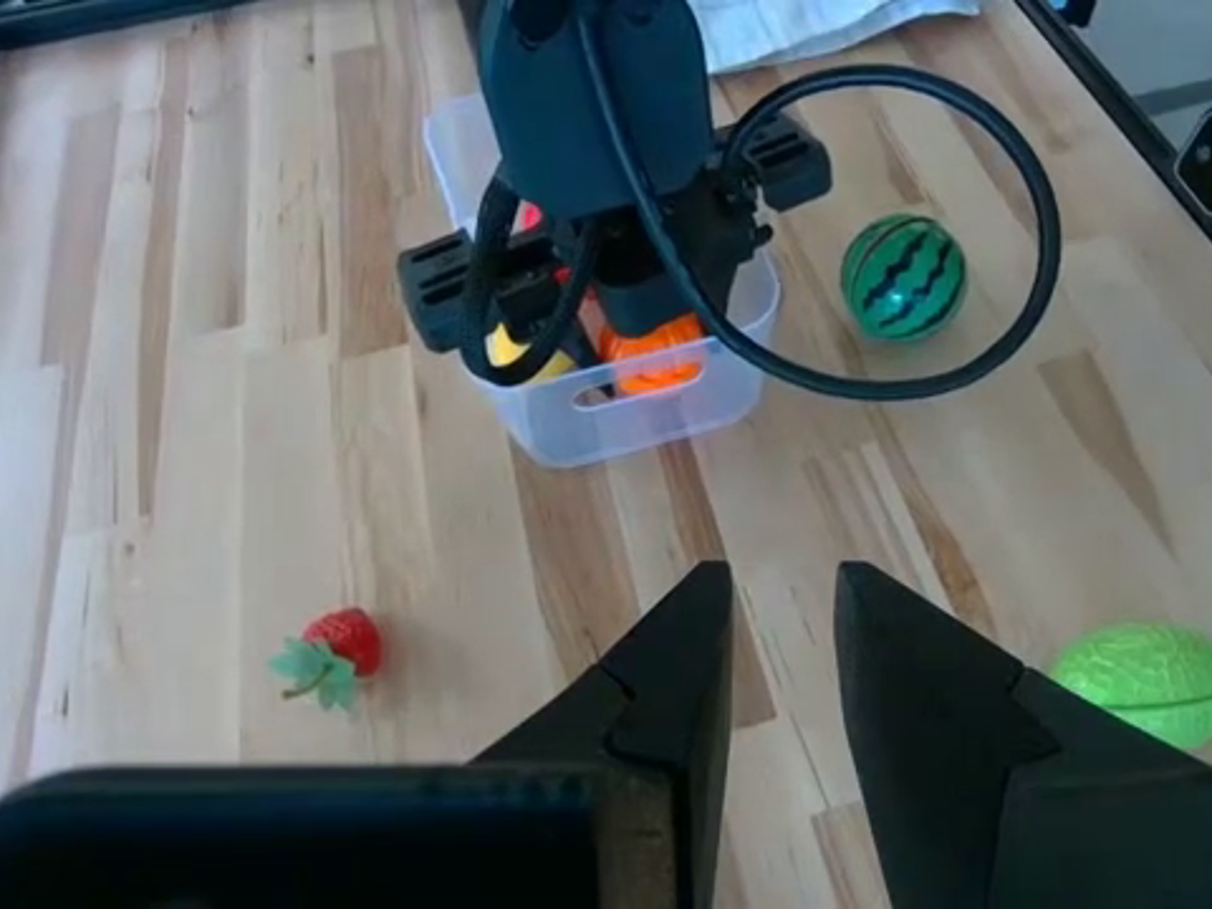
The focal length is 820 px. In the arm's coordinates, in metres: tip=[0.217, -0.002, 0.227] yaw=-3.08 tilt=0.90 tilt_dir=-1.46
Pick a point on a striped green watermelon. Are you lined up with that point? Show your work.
Striped green watermelon: pixel (905, 268)
Where the gripper would land if lowered straight down: (790, 841)
Gap right in the image: about 0.065 m
Gap up in the image: about 0.245 m
Image right, in the arm's axes = (cos(yaw), sin(yaw)) = (cos(-3.08), sin(-3.08)) = (-0.998, -0.062)
Image up, in the arm's axes = (-sin(yaw), cos(yaw)) = (0.062, -0.998)
Move = gap right * image right + gap up * image up = 0.065 * (-0.998, -0.062) + 0.245 * (0.062, -0.998) = (-0.050, -0.249) m
New position = tip + move = (0.217, -0.002) + (-0.050, -0.249) = (0.167, -0.251) m
Distance to move = sqrt((-0.050)^2 + (-0.249)^2) = 0.254 m
Lined up (within 0.02 m)? 0.254 >= 0.02, so no
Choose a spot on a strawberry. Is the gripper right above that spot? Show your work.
Strawberry: pixel (326, 657)
Where the gripper would land if lowered straight down: (790, 841)
Gap right in the image: about -0.185 m
Gap up in the image: about 0.065 m
Image right, in the arm's axes = (cos(yaw), sin(yaw)) = (cos(-3.08), sin(-3.08)) = (-0.998, -0.062)
Image up, in the arm's axes = (-sin(yaw), cos(yaw)) = (0.062, -0.998)
Move = gap right * image right + gap up * image up = -0.185 * (-0.998, -0.062) + 0.065 * (0.062, -0.998) = (0.189, -0.053) m
New position = tip + move = (0.217, -0.002) + (0.189, -0.053) = (0.406, -0.055) m
Distance to move = sqrt(0.189^2 + (-0.053)^2) = 0.196 m
Lined up (within 0.02 m)? 0.196 >= 0.02, so no
